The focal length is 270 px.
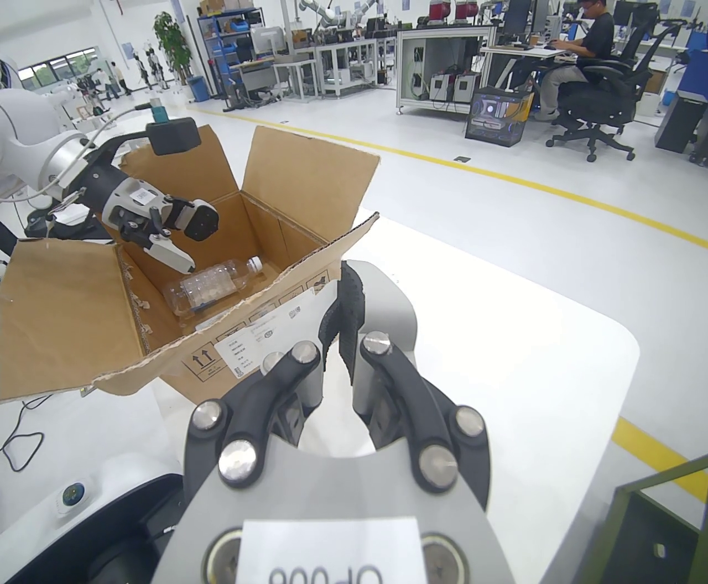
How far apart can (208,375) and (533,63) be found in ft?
10.872

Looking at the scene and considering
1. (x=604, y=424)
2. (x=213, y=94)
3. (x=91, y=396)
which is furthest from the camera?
(x=213, y=94)

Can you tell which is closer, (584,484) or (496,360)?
(584,484)

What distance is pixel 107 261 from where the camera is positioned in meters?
0.351

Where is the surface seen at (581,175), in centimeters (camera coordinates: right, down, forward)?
(179.3, -83.1, 183.3)

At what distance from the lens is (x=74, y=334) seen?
0.764 ft

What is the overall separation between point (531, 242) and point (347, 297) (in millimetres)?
1679

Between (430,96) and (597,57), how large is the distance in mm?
1578

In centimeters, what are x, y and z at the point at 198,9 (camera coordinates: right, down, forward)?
(-253.3, -491.1, 424.3)

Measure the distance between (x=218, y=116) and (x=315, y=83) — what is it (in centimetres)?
179.5

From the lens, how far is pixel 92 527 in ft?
1.635

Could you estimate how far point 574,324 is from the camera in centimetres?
39.3

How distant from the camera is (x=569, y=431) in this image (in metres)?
0.298

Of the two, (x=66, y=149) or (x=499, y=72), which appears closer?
(x=66, y=149)

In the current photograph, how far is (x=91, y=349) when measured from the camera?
0.231 meters

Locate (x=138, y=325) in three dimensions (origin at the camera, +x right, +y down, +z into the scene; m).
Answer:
(-0.224, 0.044, 0.287)

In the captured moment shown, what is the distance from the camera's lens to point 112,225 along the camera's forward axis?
282mm

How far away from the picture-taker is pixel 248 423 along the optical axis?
0.212 ft

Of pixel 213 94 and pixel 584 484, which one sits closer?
pixel 584 484

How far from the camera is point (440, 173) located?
207.6 cm

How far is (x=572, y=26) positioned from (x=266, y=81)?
4.541m

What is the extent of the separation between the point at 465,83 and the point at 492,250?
2.335 meters

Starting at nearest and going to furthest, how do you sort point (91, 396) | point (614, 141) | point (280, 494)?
point (280, 494)
point (91, 396)
point (614, 141)
